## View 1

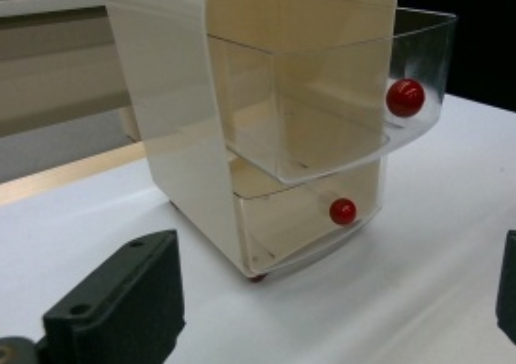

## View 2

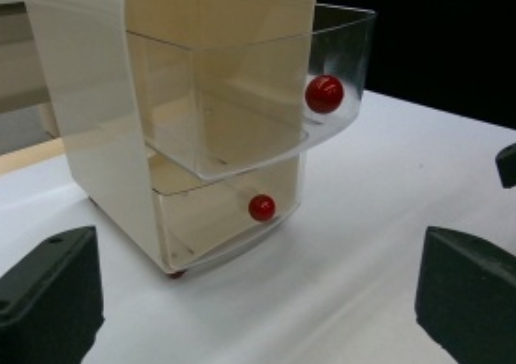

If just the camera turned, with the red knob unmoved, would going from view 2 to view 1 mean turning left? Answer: yes
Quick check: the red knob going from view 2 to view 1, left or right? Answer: right
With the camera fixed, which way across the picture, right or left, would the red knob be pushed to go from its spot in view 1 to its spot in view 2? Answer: left
